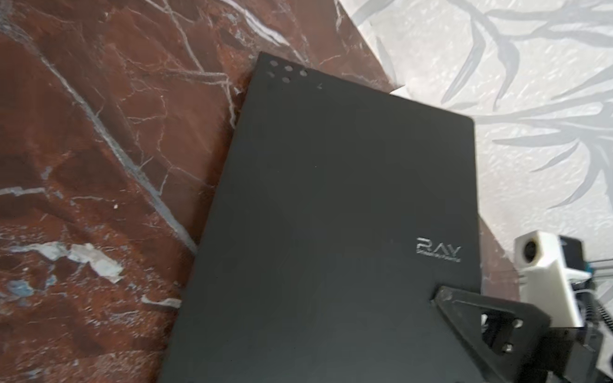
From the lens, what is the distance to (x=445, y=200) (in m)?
0.284

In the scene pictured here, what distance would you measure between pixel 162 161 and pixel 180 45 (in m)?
0.103

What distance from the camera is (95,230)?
207mm

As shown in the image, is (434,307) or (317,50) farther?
(317,50)

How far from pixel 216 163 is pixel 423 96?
1.545 feet

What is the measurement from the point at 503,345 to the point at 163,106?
1.054 ft

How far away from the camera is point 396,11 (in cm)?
52.5

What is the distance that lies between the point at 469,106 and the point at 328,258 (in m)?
0.495

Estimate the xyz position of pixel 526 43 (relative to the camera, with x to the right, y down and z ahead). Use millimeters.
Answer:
(347, -215, 494)

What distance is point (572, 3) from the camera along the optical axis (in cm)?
44.4

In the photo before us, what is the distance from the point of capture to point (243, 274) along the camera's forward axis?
232 mm

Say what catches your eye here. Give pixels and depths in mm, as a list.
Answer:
- cover (329, 260): 246 mm

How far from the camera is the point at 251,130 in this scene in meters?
0.284

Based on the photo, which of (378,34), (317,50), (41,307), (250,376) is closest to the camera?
(41,307)

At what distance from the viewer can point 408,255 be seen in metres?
0.258

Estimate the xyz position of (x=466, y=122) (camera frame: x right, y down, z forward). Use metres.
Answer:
(0.167, -0.066, 0.323)

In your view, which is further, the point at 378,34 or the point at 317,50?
the point at 378,34

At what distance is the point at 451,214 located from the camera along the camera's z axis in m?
0.279
